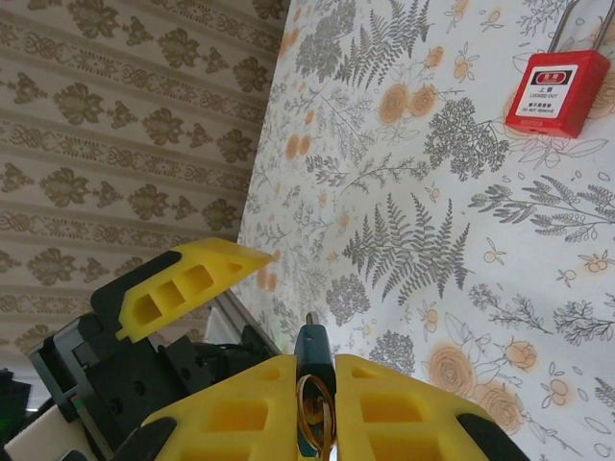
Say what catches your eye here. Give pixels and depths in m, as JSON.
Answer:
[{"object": "key", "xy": [311, 338], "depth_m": 0.101}]

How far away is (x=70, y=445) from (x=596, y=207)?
27.9 cm

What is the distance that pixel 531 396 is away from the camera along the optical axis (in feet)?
0.729

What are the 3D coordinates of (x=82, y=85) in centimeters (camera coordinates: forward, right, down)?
(61.0, -37.5, -23.7)

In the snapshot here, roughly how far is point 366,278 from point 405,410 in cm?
30.1

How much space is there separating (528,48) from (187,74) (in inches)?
23.11

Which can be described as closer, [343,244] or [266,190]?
[343,244]

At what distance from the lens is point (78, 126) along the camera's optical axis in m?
0.619

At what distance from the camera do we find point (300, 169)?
52.6cm

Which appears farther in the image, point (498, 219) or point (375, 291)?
point (375, 291)

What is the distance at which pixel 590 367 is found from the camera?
19.9cm

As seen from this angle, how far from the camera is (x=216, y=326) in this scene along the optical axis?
0.724 metres

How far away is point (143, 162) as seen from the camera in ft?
2.224

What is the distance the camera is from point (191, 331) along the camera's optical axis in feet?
2.583

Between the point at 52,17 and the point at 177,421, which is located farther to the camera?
the point at 52,17

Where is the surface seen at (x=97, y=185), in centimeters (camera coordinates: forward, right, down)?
(65.2, -37.2, -7.8)

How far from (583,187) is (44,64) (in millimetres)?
721

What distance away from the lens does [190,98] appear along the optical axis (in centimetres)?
69.0
